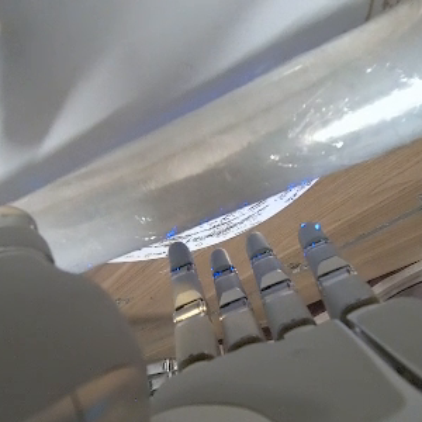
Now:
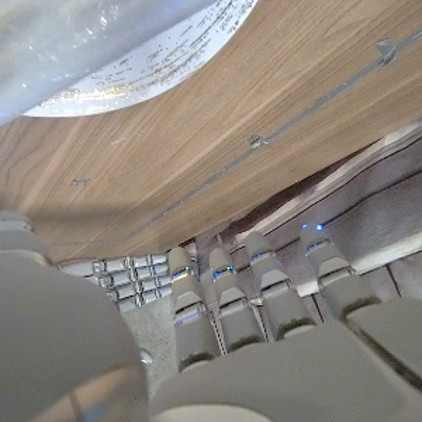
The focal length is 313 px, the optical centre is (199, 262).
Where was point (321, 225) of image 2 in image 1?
hidden
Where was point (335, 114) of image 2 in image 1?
[375, 245]
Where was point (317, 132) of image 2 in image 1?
[355, 258]
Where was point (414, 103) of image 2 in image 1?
out of view
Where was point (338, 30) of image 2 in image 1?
[384, 189]
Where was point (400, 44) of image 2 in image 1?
out of view
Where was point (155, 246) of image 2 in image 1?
hidden
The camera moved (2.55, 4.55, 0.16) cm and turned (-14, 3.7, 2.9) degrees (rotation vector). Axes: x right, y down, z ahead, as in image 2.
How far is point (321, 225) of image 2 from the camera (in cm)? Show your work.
Match in image 1: hidden, so can't triangulate
Depth ~ 68.0 cm
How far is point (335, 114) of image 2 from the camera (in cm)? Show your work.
Match in image 1: (375, 245)
Lens distortion: small, but non-square pixels can throw off triangulation
Depth ~ 41.9 cm
